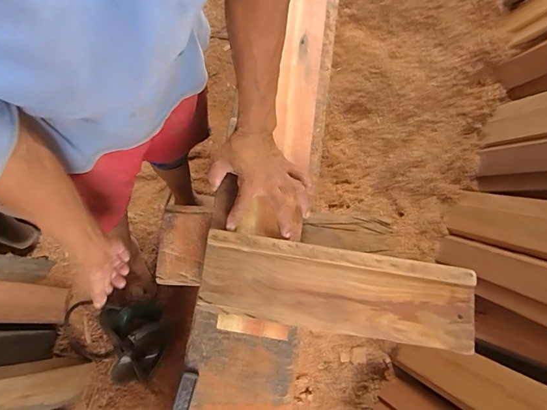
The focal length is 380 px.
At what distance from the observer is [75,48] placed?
0.941 feet

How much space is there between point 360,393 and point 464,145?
0.64 meters

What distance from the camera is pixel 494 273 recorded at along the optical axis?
77.6 centimetres

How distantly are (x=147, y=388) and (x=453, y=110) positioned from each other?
111.1 cm

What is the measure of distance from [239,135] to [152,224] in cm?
78.4

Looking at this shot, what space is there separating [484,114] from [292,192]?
0.63 metres

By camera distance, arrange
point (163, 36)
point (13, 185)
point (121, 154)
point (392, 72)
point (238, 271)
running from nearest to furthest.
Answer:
point (163, 36)
point (13, 185)
point (238, 271)
point (121, 154)
point (392, 72)

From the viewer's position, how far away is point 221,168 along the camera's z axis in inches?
22.33

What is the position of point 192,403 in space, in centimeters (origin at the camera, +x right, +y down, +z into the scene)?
(-12.6, 30.5, 57.6)

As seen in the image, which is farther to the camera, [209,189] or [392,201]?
[209,189]

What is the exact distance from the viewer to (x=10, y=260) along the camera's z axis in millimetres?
1011

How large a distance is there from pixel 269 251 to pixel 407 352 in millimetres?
503

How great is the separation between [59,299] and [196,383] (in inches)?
28.75

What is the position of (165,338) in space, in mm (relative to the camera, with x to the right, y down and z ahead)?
(-324, 401, 1115)

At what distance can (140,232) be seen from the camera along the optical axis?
1.20m

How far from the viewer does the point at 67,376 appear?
3.272 ft

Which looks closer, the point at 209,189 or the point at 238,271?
the point at 238,271

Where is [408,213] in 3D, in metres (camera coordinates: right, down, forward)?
(0.318, 0.019, 0.932)

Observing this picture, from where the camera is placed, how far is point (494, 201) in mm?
854

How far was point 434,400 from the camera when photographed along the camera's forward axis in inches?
32.18

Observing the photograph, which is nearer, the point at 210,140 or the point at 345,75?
the point at 345,75

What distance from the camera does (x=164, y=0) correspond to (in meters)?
0.32

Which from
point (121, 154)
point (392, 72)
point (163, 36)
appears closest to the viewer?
point (163, 36)
